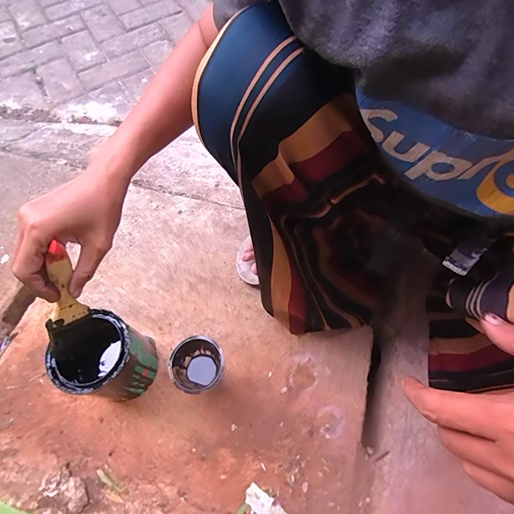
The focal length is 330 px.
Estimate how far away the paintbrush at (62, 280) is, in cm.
32.3
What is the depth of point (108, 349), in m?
0.423
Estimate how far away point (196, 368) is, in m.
0.444
